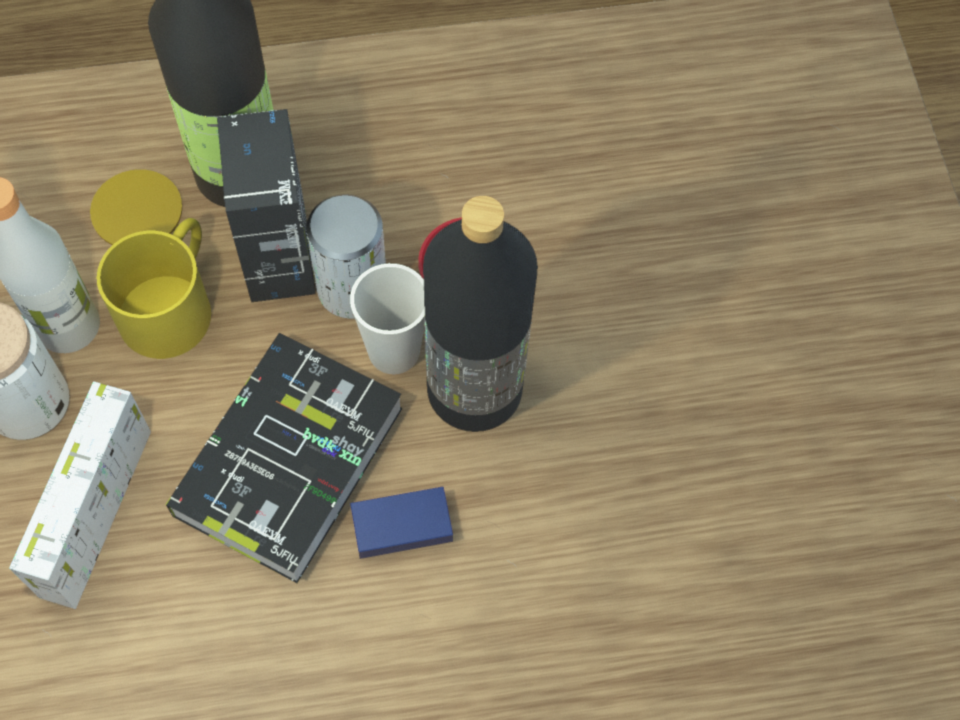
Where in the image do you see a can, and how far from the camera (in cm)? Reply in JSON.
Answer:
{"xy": [343, 247], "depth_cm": 119.7}

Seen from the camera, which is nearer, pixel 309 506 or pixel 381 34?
pixel 309 506

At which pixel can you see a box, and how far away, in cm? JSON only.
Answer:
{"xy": [401, 522], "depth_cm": 120.0}

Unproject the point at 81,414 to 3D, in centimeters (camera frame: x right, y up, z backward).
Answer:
(-33.2, -4.5, -116.0)

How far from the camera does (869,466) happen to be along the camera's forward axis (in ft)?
4.114

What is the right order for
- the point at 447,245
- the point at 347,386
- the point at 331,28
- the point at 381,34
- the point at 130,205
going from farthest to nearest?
the point at 331,28 → the point at 381,34 → the point at 130,205 → the point at 347,386 → the point at 447,245

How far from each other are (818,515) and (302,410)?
0.466 metres

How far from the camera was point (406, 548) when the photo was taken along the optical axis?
1.206 m

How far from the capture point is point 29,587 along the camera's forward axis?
1155 mm

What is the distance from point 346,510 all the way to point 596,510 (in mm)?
220

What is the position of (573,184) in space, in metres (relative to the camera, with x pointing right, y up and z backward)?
(0.092, 0.173, -1.371)

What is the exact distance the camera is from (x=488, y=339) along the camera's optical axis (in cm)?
108.4

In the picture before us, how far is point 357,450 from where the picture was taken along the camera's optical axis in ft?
3.980

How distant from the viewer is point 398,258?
1332 mm

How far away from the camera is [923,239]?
135.4cm

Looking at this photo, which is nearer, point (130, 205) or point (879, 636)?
point (879, 636)

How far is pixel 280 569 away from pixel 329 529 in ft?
0.184

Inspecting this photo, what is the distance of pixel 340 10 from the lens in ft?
8.564

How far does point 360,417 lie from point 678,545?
0.301 meters
